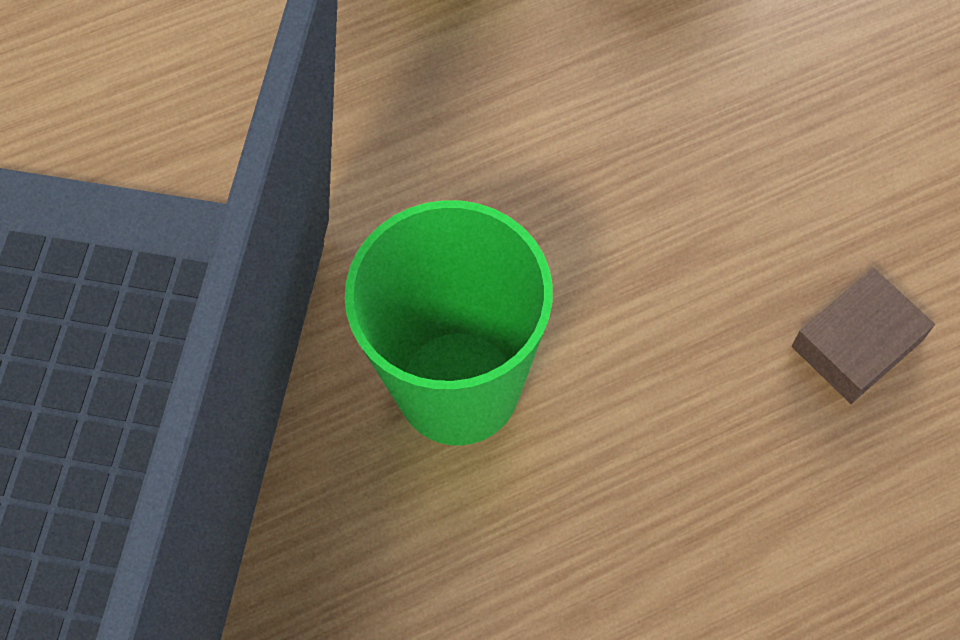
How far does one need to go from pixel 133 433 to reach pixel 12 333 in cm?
7.0

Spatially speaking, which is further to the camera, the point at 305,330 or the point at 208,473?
the point at 305,330

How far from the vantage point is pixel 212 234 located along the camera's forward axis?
55.6 centimetres

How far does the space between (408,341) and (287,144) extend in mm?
169

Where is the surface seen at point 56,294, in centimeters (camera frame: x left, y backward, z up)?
(17.5, -54.5, 1.1)

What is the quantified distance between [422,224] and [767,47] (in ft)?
0.716

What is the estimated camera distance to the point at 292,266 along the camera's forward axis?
0.457 meters

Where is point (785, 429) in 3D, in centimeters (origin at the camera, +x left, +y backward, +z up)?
(-12.2, -52.9, -4.4)

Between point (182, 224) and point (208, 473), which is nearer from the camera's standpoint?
point (208, 473)

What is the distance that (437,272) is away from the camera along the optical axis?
0.502 meters

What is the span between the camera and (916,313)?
529 mm

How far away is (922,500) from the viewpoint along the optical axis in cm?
51.6

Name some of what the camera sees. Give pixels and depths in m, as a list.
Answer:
- cup (450, 315): 0.531 m

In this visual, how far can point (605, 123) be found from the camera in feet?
1.927

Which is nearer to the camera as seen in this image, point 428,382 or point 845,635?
point 428,382

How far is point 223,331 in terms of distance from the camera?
1.084ft

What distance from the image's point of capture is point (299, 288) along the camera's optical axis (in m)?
0.499

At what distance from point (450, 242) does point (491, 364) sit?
2.82 inches
